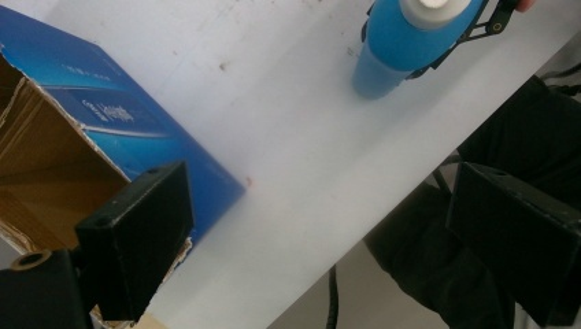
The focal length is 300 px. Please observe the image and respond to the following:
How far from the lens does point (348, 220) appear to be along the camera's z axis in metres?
0.35

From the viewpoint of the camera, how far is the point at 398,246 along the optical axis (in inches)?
18.86

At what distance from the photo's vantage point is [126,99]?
0.29m

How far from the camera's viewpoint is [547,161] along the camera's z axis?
44.2 cm

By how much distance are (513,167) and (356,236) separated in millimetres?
296

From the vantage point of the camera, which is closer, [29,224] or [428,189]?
[29,224]

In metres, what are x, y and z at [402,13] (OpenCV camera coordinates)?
(0.059, -0.081, 0.158)

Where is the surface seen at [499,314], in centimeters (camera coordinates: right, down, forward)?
(30.1, 21.6, 42.5)

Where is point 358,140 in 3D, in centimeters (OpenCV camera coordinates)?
(7.7, -2.8, 34.2)

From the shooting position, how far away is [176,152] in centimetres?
28.3

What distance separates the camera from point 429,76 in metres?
0.33

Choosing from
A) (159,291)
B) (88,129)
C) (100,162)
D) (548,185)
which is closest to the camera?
(88,129)

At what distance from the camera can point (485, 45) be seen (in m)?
0.32

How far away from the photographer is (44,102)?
0.721ft

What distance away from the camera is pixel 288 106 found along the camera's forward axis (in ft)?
1.12

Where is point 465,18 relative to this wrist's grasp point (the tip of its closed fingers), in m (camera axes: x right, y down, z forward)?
(0.083, -0.086, 0.044)

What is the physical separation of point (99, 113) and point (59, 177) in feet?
0.33

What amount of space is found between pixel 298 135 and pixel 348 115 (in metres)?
0.06

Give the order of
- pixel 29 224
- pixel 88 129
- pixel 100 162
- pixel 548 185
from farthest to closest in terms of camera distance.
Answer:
pixel 548 185, pixel 100 162, pixel 29 224, pixel 88 129

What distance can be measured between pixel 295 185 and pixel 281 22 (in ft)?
0.61

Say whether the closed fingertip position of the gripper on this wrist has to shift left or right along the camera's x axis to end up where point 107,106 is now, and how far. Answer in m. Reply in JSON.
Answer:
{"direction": "left", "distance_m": 0.162}

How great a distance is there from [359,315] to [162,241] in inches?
41.70

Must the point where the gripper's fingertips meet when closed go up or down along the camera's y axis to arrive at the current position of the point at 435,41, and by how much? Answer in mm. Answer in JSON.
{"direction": "up", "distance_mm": 75}

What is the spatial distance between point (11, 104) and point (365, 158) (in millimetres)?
311

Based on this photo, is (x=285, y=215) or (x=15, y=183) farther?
(x=285, y=215)

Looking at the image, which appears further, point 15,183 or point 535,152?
point 535,152

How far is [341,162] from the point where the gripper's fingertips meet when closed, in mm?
238
